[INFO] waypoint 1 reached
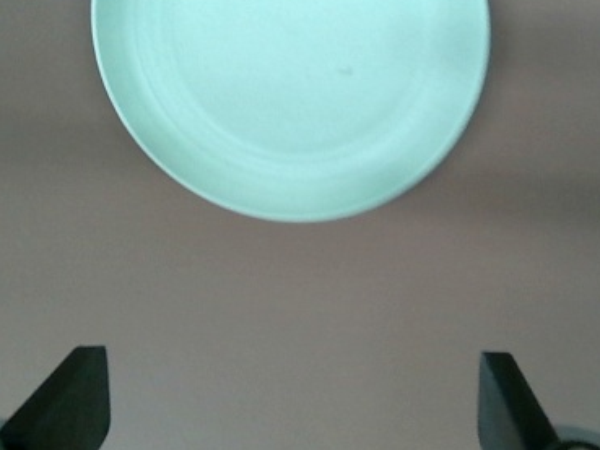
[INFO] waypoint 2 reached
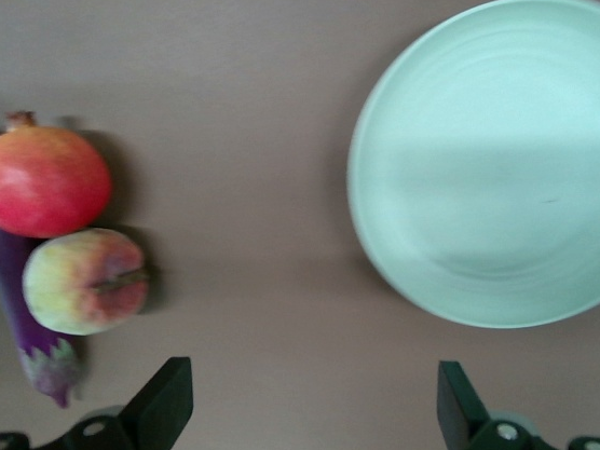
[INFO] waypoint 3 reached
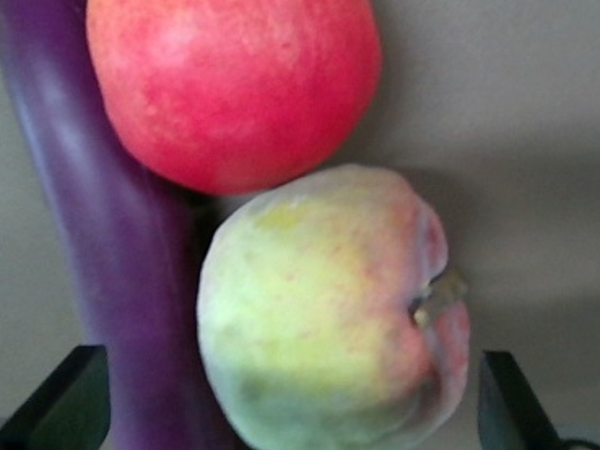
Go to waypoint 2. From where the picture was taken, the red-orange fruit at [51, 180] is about 10.3 inches away.
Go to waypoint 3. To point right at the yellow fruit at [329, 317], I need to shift 0.3 inches to the right and 0.8 inches up.
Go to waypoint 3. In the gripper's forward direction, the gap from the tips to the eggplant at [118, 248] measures 0.6 inches.
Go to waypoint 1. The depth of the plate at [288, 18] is 14.6 inches.
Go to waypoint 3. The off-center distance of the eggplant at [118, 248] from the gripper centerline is 2.0 inches to the left.
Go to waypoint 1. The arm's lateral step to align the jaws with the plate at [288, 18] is 0.7 inches to the left.
